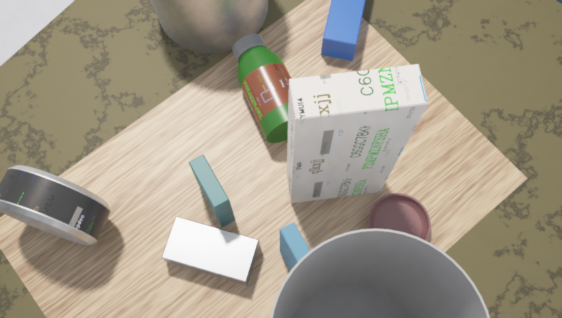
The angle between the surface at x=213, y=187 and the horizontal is 0°.
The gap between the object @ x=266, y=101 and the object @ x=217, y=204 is 56 mm.
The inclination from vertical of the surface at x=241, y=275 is 89°.
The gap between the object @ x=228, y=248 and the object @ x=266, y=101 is 87 mm.
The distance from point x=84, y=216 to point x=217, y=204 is 100 mm.
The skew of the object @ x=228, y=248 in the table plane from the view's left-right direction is 16°.
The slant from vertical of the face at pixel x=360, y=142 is 0°.
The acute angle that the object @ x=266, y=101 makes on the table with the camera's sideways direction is 66°.
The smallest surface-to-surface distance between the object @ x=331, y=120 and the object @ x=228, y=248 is 45 mm.
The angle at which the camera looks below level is 70°.
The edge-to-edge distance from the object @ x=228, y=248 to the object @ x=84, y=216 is 51 mm.
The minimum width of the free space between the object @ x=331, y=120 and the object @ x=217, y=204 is 50 mm.
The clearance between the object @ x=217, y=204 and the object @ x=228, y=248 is 5 mm.
